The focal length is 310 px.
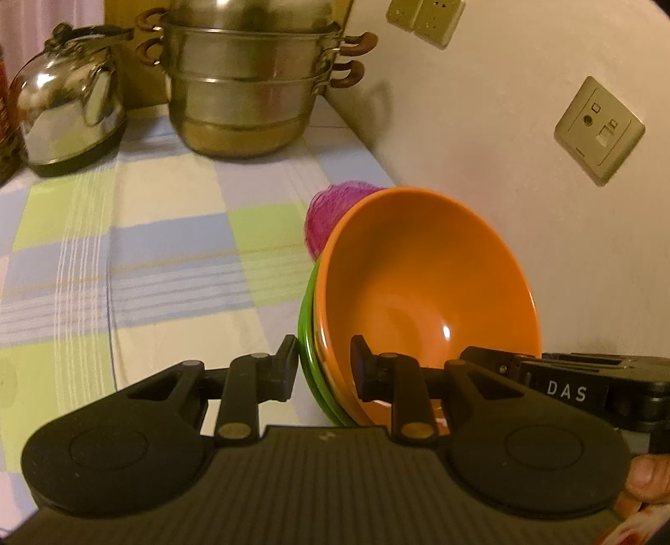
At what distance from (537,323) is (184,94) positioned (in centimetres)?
49.2

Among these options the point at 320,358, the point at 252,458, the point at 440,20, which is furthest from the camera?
the point at 440,20

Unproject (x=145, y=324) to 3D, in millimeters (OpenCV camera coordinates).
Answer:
(-194, 63, 292)

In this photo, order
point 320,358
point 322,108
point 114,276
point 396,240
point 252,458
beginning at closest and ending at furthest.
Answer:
point 252,458
point 320,358
point 396,240
point 114,276
point 322,108

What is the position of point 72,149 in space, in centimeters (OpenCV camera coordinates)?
(-41.3, -19.0, 35.5)

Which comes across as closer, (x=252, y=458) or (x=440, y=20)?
(x=252, y=458)

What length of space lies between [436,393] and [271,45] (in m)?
0.41

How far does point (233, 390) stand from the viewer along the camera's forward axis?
0.08m

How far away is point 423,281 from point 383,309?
3.5 cm

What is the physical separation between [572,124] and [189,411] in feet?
1.30

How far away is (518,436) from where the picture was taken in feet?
0.17

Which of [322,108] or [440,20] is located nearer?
[440,20]

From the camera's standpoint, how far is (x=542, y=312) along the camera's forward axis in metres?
0.33

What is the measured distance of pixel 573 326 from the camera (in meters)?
0.28

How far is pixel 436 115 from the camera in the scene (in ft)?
1.39

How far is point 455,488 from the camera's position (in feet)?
0.14

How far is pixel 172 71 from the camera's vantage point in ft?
1.15

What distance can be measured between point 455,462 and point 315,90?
1.629 ft

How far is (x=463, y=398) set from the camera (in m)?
0.07

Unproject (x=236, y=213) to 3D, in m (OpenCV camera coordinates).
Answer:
(-0.122, -0.072, 0.411)

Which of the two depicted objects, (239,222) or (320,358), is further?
(239,222)

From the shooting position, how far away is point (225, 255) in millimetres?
368

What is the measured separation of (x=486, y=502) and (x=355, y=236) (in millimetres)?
149
